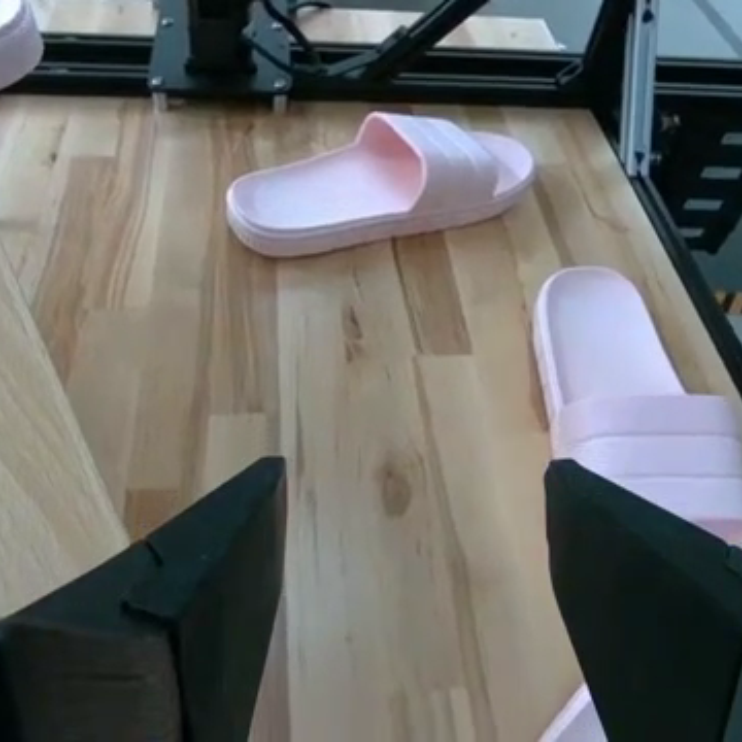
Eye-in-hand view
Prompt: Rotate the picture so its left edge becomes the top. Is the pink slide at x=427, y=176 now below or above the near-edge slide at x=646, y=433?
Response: Above

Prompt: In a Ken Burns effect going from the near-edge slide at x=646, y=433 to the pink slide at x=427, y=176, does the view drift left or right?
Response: Left

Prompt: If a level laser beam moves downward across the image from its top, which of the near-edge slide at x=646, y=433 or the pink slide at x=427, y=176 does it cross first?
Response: The pink slide

